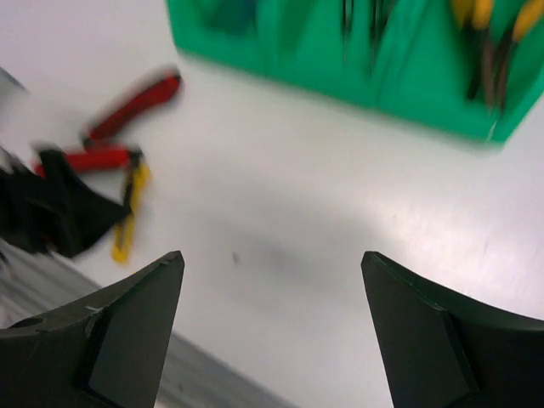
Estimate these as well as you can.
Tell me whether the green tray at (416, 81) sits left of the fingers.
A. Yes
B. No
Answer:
B
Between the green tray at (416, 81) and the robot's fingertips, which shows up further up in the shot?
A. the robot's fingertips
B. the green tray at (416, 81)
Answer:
B
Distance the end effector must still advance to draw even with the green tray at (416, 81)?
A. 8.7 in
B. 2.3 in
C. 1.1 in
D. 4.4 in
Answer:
A
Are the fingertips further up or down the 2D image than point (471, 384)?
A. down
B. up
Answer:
B
